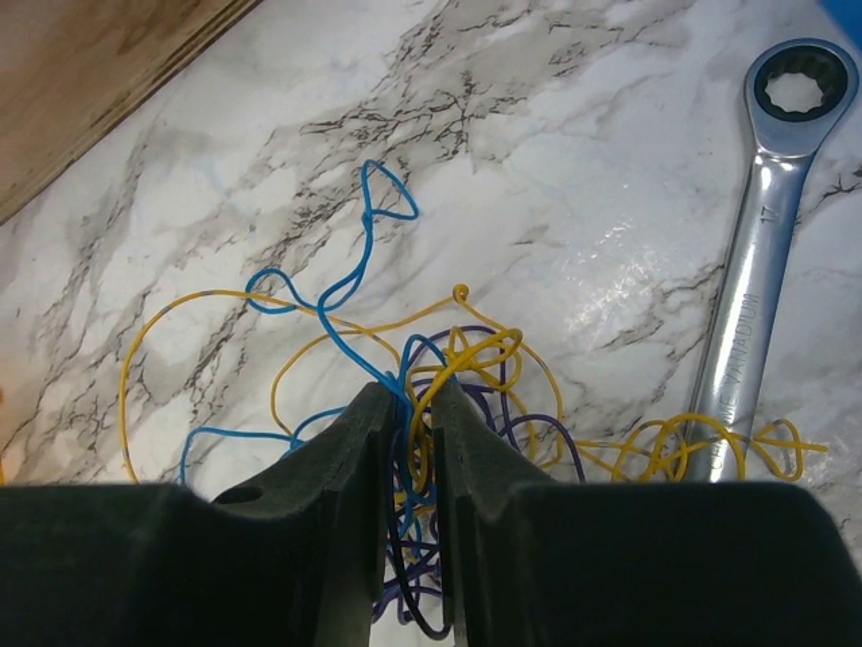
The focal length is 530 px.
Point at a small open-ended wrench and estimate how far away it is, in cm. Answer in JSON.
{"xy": [788, 138], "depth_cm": 17.0}
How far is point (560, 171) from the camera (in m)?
0.20
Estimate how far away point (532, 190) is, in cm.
20.1
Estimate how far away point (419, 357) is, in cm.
20.6
